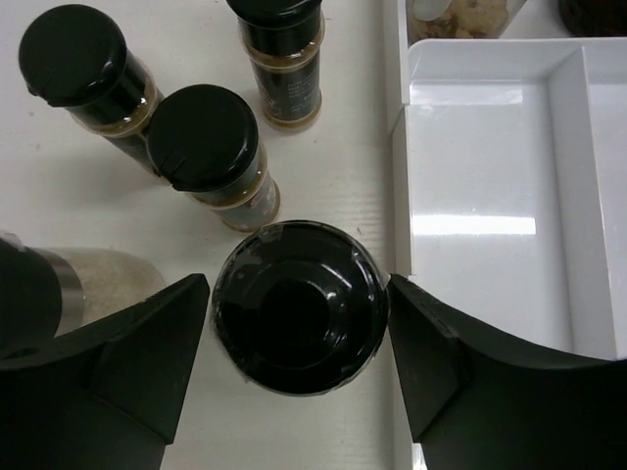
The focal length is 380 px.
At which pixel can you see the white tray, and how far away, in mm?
(490,196), 233 mm

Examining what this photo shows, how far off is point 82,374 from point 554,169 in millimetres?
264

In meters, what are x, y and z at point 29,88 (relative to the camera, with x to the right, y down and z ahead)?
(-0.104, -0.057, 0.143)

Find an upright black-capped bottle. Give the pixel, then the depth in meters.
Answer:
(296,306), 0.115 meters

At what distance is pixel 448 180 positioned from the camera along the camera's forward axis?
235 millimetres

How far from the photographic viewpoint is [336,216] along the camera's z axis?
9.31 inches

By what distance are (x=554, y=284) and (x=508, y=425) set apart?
200mm

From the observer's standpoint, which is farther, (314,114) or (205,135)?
(314,114)

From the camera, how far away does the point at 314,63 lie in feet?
0.613

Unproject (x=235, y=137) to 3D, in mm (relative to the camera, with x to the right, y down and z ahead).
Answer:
(-25, -36, 135)

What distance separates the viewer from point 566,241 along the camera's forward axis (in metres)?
0.224

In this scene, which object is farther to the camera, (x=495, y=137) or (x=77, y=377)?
(x=495, y=137)

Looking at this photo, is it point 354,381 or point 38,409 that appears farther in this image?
point 354,381

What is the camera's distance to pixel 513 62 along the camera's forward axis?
226 mm

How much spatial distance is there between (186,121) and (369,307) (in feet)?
0.298

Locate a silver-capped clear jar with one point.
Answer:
[99,279]

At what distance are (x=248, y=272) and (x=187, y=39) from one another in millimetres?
210

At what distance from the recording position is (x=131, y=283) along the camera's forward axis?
7.90 inches

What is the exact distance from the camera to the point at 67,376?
65 millimetres

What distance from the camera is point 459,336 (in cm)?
8.4
